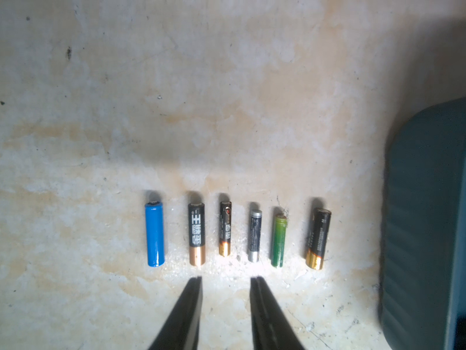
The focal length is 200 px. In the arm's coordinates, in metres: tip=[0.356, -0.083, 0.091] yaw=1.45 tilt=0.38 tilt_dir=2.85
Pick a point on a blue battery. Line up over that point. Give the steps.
Blue battery: pixel (153, 207)
Where the gripper would land: (226, 231)
Error right in the picture ≈ -0.057 m
Error up in the picture ≈ 0.021 m
Picture right, in the arm's axes = (cos(yaw), sin(yaw)) = (cos(1.45), sin(1.45)) = (0.121, 0.993)
Picture up, in the arm's axes = (-sin(yaw), cos(yaw)) = (-0.993, 0.121)
Move = error right · picture right + error up · picture up = -0.057 · (0.121, 0.993) + 0.021 · (-0.993, 0.121) = (-0.028, -0.054) m
Target = tip + move = (0.356, -0.083) + (-0.028, -0.054) = (0.328, -0.137) m
Distance to move = √((-0.028)² + (-0.054)²) = 0.061 m
Lined up already (within 0.02 m)? 0.061 ≥ 0.02, so no
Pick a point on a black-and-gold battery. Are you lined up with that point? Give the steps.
Black-and-gold battery: pixel (225, 208)
Where the gripper would land: (226, 231)
Error right in the picture ≈ 0.000 m
Error up in the picture ≈ 0.018 m
Picture right, in the arm's axes = (cos(yaw), sin(yaw)) = (cos(1.45), sin(1.45)) = (0.121, 0.993)
Picture up, in the arm's axes = (-sin(yaw), cos(yaw)) = (-0.993, 0.121)
Move = error right · picture right + error up · picture up = 0.000 · (0.121, 0.993) + 0.018 · (-0.993, 0.121) = (-0.018, 0.002) m
Target = tip + move = (0.356, -0.083) + (-0.018, 0.002) = (0.338, -0.081) m
Distance to move = √((-0.018)² + 0.002²) = 0.018 m
Lined up (within 0.02 m)? 0.018 < 0.02, so yes
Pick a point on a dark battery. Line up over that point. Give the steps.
Dark battery: pixel (254, 213)
Where the gripper would land: (226, 231)
Error right in the picture ≈ 0.025 m
Error up in the picture ≈ 0.013 m
Picture right, in the arm's axes = (cos(yaw), sin(yaw)) = (cos(1.45), sin(1.45)) = (0.121, 0.993)
Picture up, in the arm's axes = (-sin(yaw), cos(yaw)) = (-0.993, 0.121)
Move = error right · picture right + error up · picture up = 0.025 · (0.121, 0.993) + 0.013 · (-0.993, 0.121) = (-0.010, 0.026) m
Target = tip + move = (0.356, -0.083) + (-0.010, 0.026) = (0.346, -0.057) m
Distance to move = √((-0.010)² + 0.026²) = 0.028 m
Lined up already (within 0.02 m)? 0.028 ≥ 0.02, so no
